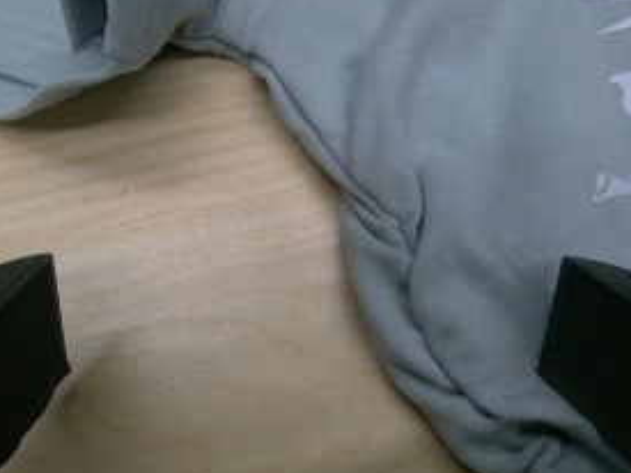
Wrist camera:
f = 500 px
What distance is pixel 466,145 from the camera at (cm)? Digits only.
10.6
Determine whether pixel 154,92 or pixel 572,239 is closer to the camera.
pixel 572,239
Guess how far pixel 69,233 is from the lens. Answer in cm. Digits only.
10.9
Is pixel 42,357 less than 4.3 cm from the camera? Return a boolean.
false
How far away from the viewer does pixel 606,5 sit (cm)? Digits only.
13.4
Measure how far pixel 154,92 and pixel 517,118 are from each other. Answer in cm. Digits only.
8.8
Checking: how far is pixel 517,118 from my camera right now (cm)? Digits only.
11.1
